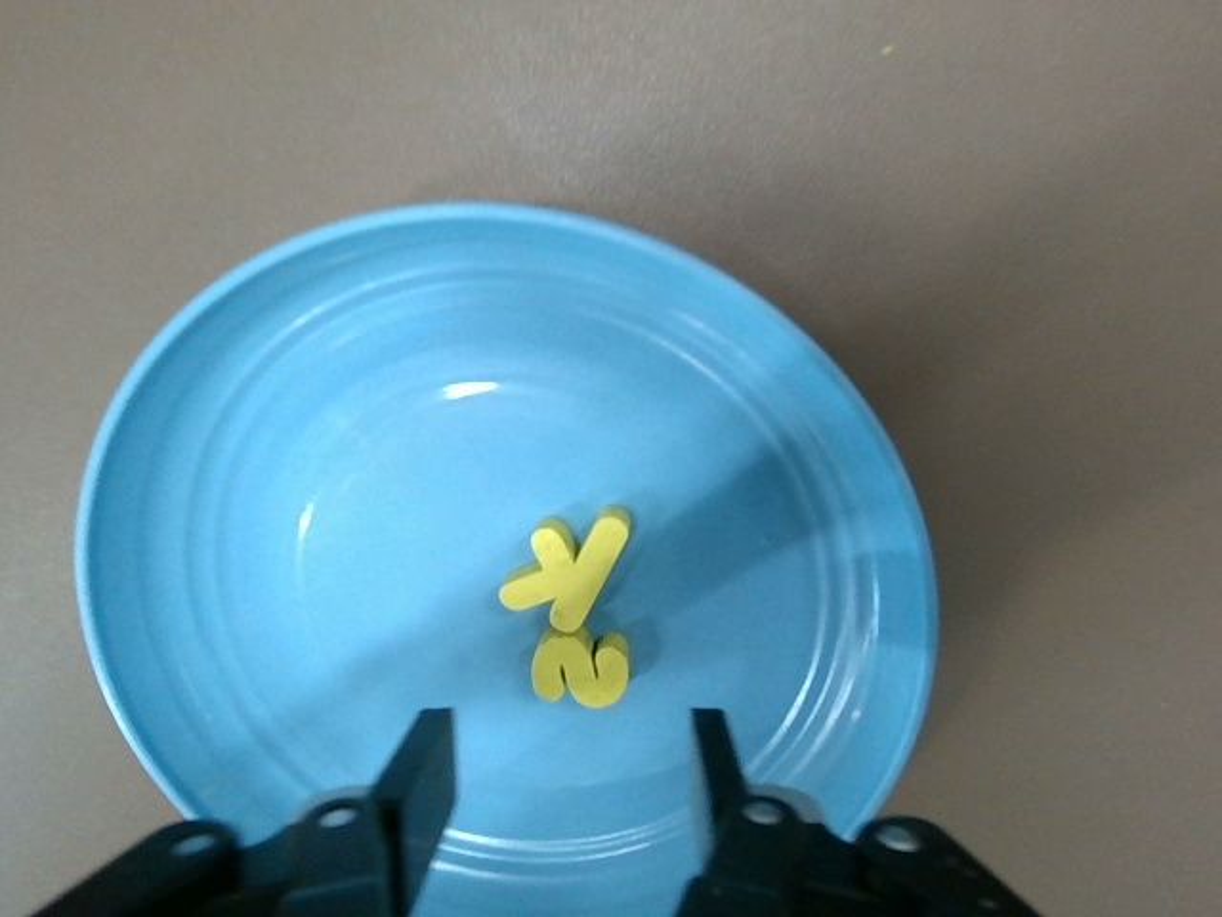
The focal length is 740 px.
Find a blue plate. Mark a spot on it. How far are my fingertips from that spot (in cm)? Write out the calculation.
Where the fingertips would meet: pixel (570, 746), depth ≈ 16.4 cm
Blue plate: pixel (329, 463), depth ≈ 17.7 cm
Forward = object depth − fingertip depth = 17.7 − 16.4 = 1.3 cm
Right of the fingertips ≈ -5.9 cm
Down from the fingertips ≈ -6.3 cm
Distance = √(forward² + right² + down²) = √(1.3² + (-5.9)² + (-6.3)²) = 8.7 cm
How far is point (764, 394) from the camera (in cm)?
15.6
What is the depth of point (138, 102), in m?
0.161
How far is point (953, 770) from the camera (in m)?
0.202
